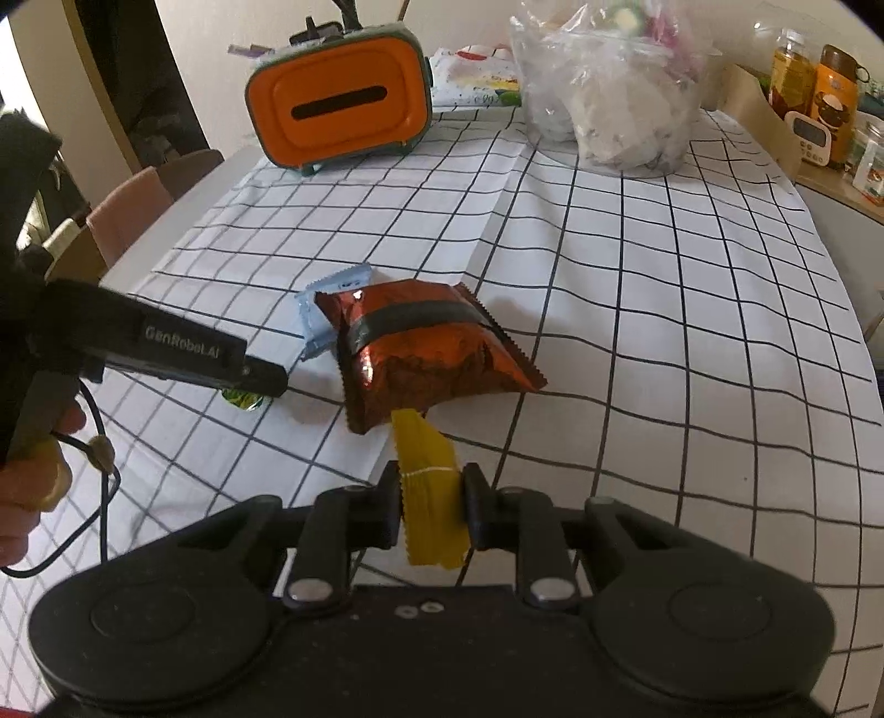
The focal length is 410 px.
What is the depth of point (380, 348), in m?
0.177
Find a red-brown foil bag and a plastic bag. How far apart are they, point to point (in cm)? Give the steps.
Red-brown foil bag: pixel (394, 362), depth ≈ 17.7 cm
Plastic bag: pixel (609, 75), depth ≈ 26.8 cm
Difference across the image ≈ 31.1 cm
Depth difference = 26.8 - 17.7 = 9.1 cm
Distance = sqrt(difference across the image^2 + depth difference^2) = sqrt(31.1^2 + 9.1^2) = 32.4 cm
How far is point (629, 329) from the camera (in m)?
0.233
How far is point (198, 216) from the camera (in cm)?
41.6
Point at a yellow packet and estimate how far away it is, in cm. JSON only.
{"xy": [437, 537], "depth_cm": 11.8}
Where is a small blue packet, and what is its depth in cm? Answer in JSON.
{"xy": [320, 335], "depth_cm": 23.4}
